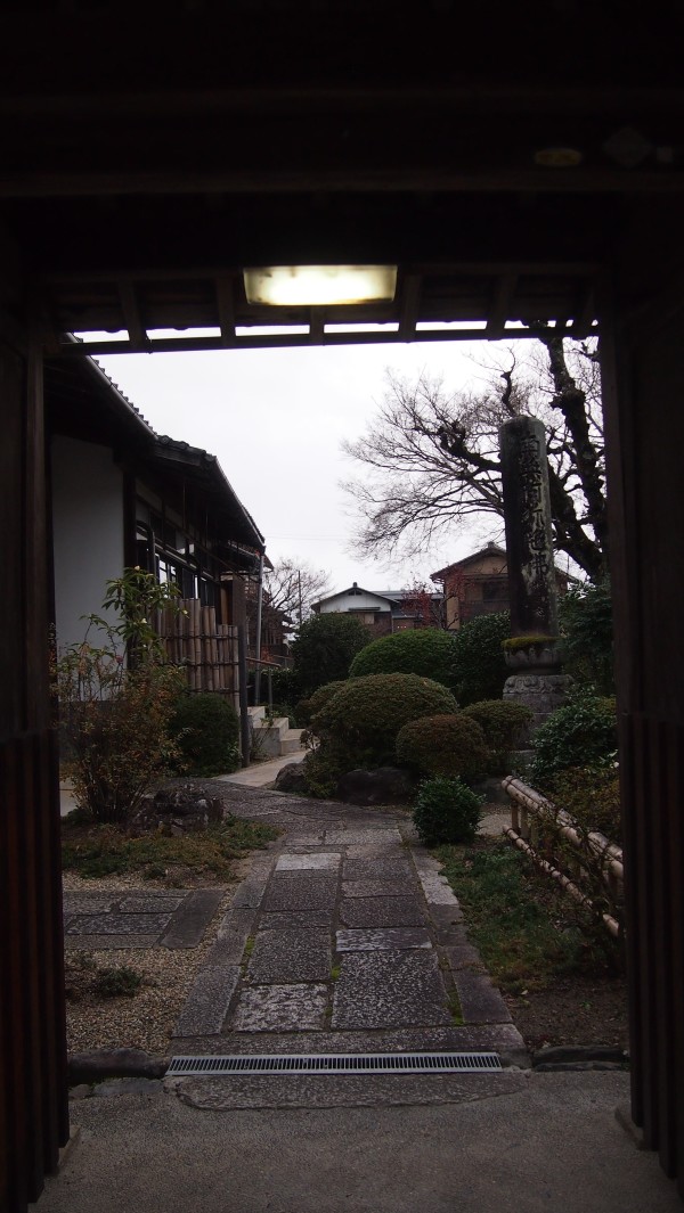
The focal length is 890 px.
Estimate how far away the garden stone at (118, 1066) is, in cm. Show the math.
Opposite edges: (67, 1070), (168, 1061)
Real span ≈ 40.2 cm
Span in the image = √((168 - 67)² + (1070 - 1061)²) = 101 px
Depth = focal length × real span / span in the image = 890 × 40.2 / 101 = 354.2 cm
